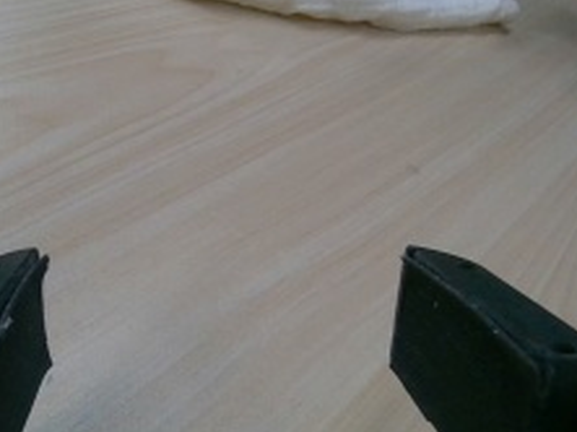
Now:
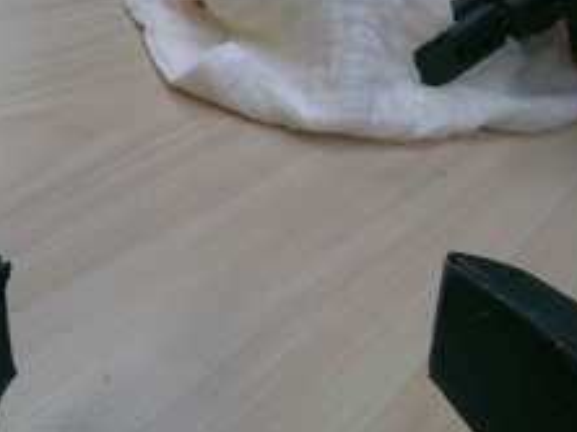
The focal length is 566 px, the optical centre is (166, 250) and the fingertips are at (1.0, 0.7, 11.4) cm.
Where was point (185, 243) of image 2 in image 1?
[145, 237]
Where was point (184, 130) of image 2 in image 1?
[150, 120]
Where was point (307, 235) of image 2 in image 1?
[271, 231]
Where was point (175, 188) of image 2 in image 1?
[138, 180]
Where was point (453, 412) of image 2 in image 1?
[410, 399]
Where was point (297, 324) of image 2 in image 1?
[256, 323]
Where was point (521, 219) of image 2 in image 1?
[494, 218]
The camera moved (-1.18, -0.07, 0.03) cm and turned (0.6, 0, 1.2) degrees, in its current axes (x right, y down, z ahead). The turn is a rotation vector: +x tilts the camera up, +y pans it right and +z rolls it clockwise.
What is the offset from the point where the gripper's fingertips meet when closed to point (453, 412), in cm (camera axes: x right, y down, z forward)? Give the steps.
Same point in image 1: (410, 399)
Lens distortion: small
Without the rotation = (410, 399) rotated by (-0.6, 0, -1.2) degrees = (414, 400)
Disparity in x = 414 - 453 = -39 px
Pixels from centre = 414 - 166 = 248 px
Depth = (focal length * move right - pixels from centre * move ahead) / disparity = (566 * (-1.18) - 248 * 0.03) / (-39) = (-667.88 - 7.44) / (-39) = -675.32 / (-39) = 17.3 cm
Right of the camera = (x - centre x) * depth / focal length = (453 - 166) * 17.3 / 566 = 8.8 cm
Down from the camera = (y - centre y) * depth / focal length = (412 - 250) * 17.3 / 566 = 5.0 cm
Offset = (right, down, depth) - fingertips = (8.8, 5.0, 17.3) - (1.0, 0.7, 11.4) = (7.8, 4.3, 5.9) cm
If I closed now, would that point be between the fingertips? no
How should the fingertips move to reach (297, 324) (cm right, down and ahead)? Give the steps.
Same point in image 1: (256, 323)
Lens distortion: small
Without the rotation = (256, 323) rotated by (-0.6, 0, -1.2) degrees = (258, 327)
Disparity in x = 258 - 297 = -39 px
Pixels from centre = 258 - 166 = 92 px
Depth = (focal length * move right - pixels from centre * move ahead) / disparity = (566 * (-1.18) - 92 * 0.03) / (-39) = (-667.88 - 2.76) / (-39) = -670.64 / (-39) = 17.2 cm
Right of the camera = (x - centre x) * depth / focal length = (297 - 166) * 17.2 / 566 = 4.0 cm
Down from the camera = (y - centre y) * depth / focal length = (324 - 250) * 17.2 / 566 = 2.2 cm
Offset = (right, down, depth) - fingertips = (4.0, 2.2, 17.2) - (1.0, 0.7, 11.4) = (3.0, 1.5, 5.8) cm
If I closed now, would that point be between the fingertips? no
